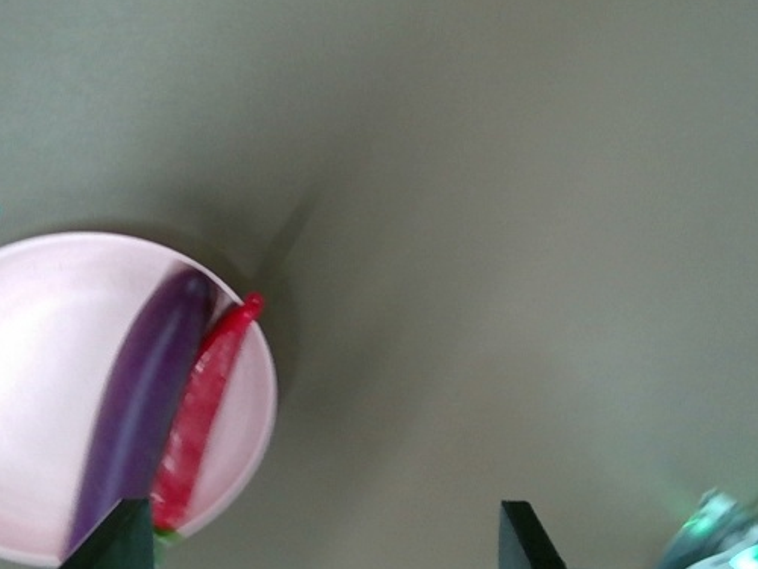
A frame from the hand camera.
From the lens, the eggplant at column 141, row 392 is about 12.3 inches away.
From the hand's current position, the chili at column 203, row 404 is to the left.
The axial distance from the jaws to the chili at column 203, row 404 is 7.1 inches.
The left/right gap between the gripper fingers and the eggplant at column 141, row 392 measures 4.3 inches to the left.
